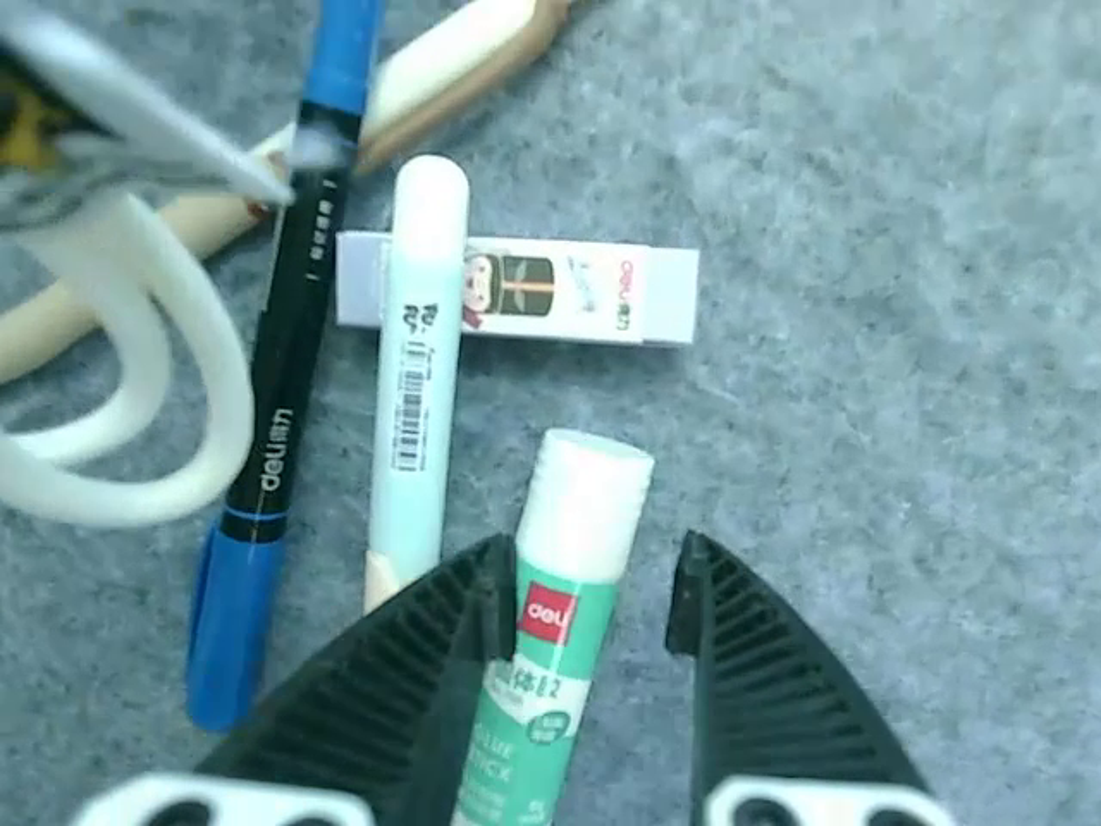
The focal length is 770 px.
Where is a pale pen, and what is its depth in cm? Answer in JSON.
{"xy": [418, 377], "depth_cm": 12.0}
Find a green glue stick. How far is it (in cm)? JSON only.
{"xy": [561, 661], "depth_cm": 13.0}
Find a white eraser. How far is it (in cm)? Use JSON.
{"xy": [515, 288], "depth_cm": 12.8}
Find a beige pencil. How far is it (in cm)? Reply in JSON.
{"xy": [449, 67], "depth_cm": 13.1}
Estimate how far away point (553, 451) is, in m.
0.130
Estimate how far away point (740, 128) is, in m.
0.137
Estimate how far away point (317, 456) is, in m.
0.147
